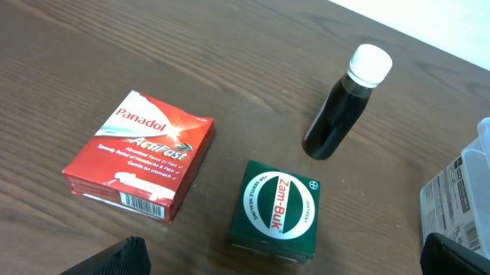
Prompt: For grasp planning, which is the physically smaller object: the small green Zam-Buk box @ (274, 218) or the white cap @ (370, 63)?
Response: white cap

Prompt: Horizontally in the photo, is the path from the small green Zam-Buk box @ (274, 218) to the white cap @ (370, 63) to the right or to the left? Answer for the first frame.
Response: right

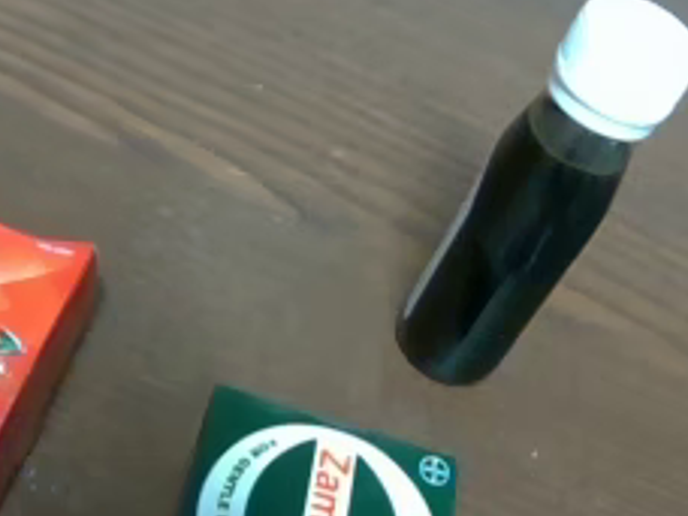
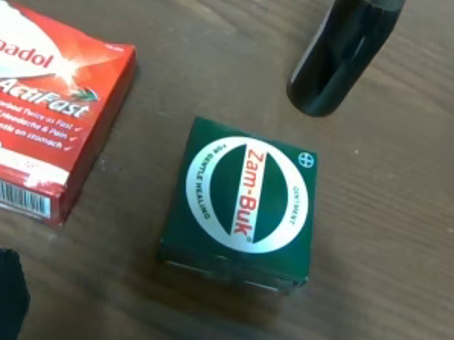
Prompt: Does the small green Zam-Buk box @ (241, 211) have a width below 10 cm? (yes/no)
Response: yes

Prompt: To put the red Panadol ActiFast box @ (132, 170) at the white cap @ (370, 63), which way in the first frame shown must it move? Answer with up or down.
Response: up

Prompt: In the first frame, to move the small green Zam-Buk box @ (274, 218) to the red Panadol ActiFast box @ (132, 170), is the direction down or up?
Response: up

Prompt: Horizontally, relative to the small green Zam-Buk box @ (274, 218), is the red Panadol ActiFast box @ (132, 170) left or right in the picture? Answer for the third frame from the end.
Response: left

